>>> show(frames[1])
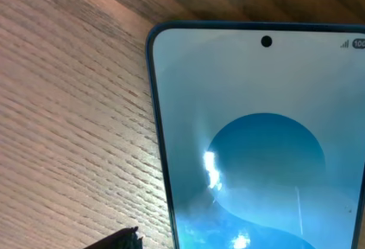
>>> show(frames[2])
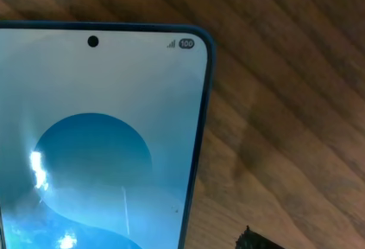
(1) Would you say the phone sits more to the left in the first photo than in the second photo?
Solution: no
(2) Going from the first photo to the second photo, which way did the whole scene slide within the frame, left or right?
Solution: left
